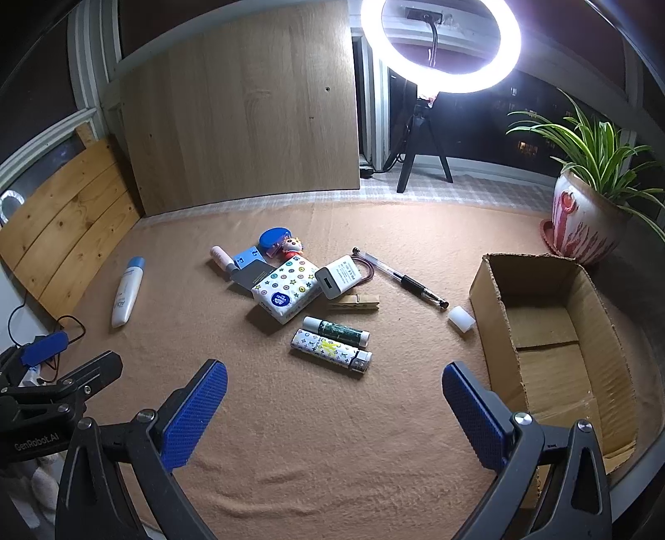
Does the width of the white charger near (338, 276) exceed 8 centimetres?
nope
Which is nearest the camera out of the white charger near (338, 276) and the tan cloth?
the tan cloth
